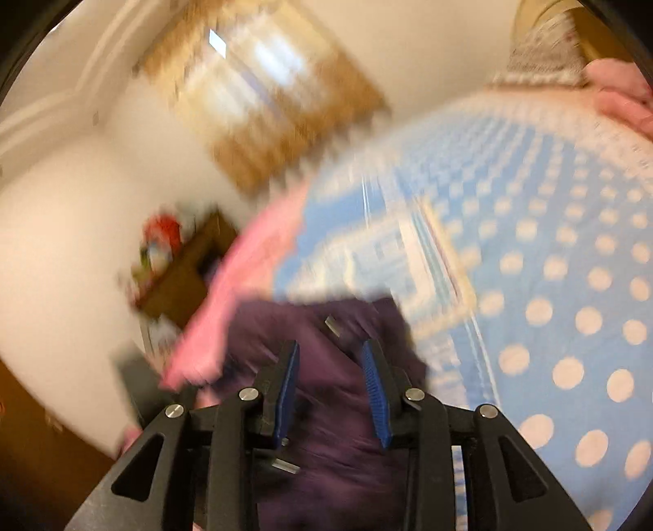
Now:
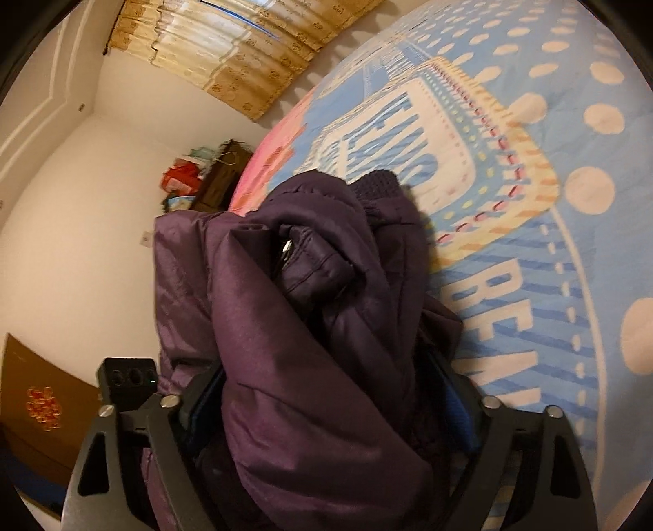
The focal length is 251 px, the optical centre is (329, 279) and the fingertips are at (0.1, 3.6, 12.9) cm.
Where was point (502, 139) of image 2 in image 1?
[453, 277]
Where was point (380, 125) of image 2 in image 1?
[379, 249]
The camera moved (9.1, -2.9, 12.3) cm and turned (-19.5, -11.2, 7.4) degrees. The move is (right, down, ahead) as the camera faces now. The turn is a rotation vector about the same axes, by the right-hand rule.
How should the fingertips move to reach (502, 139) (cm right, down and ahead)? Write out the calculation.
Same point in image 1: (453, 277)
Lens distortion: too large to triangulate
Depth: about 11.2 cm
Right of the camera: about 11.0 cm
Down from the camera: about -8.9 cm
Offset = (right, down, depth) - fingertips = (11.0, -8.9, 11.2) - (0.1, 3.6, 12.9) = (10.9, -12.5, -1.7) cm
Is that point where the fingertips would close? no
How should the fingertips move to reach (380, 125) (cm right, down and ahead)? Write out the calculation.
Same point in image 1: (379, 249)
Lens distortion: too large to triangulate
Depth: about 23.9 cm
Right of the camera: about 5.8 cm
Down from the camera: about -17.2 cm
Offset = (right, down, depth) - fingertips = (5.8, -17.2, 23.9) - (0.1, 3.6, 12.9) = (5.7, -20.8, 11.0) cm
Is that point where the fingertips would close? no
